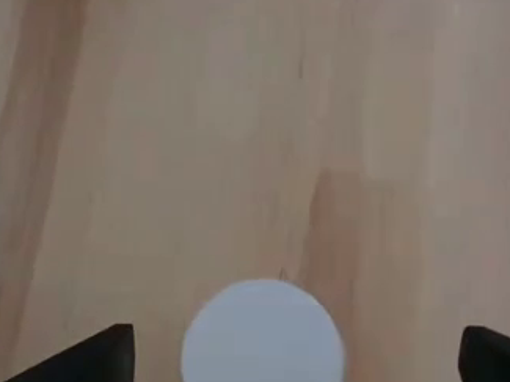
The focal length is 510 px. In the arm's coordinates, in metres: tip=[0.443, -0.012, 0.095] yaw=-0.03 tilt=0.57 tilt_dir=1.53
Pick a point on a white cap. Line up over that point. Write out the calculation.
White cap: pixel (262, 360)
Spot straight below the gripper: (299, 359)
Gap right in the picture ≈ -0.010 m
Gap up in the picture ≈ 0.000 m
Picture right, in the arm's axes = (cos(yaw), sin(yaw)) = (cos(-0.03), sin(-0.03)) = (1.000, -0.030)
Picture up, in the arm's axes = (-sin(yaw), cos(yaw)) = (0.030, 1.000)
Move = gap right × picture right + gap up × picture up = -0.010 × (1.000, -0.030) + 0.000 × (0.030, 1.000) = (-0.010, 0.000) m
Target = tip + move = (0.443, -0.012) + (-0.010, 0.000) = (0.433, -0.012) m
Distance to move = √((-0.010)² + 0.000²) = 0.010 m
Lined up before moving (within 0.02 m)? 0.010 < 0.02, so yes
